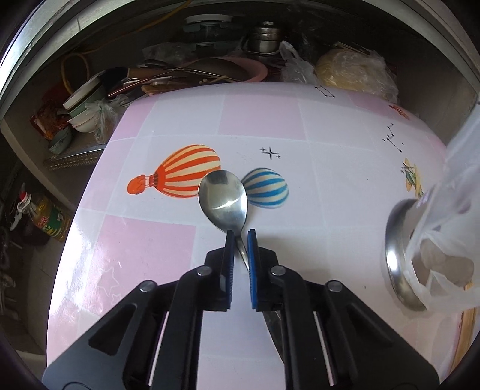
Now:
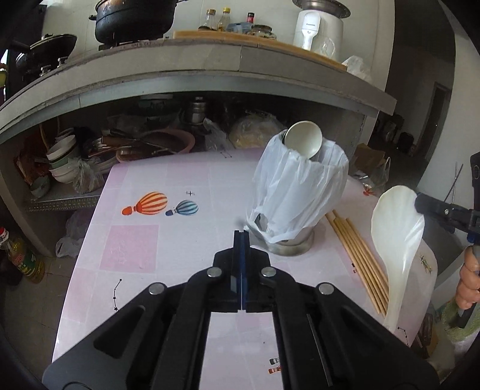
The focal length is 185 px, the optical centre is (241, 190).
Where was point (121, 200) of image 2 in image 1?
[131, 162]
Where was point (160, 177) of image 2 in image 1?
[210, 116]
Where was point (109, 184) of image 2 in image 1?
[121, 131]
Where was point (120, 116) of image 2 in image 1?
[159, 46]
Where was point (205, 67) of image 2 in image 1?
out of view
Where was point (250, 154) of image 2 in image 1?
[359, 99]
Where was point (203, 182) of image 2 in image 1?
[294, 133]
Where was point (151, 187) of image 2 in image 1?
[190, 137]
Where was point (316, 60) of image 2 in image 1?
out of view
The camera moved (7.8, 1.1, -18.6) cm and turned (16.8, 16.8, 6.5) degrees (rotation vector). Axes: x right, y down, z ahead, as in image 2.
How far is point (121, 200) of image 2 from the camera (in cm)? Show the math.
Same point in image 1: (131, 162)
Lens distortion: too large to triangulate
Depth by eye ≈ 32.1 cm
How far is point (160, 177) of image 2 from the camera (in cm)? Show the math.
Same point in image 1: (210, 116)
Lens distortion: too large to triangulate
Depth by eye ≈ 38.9 cm
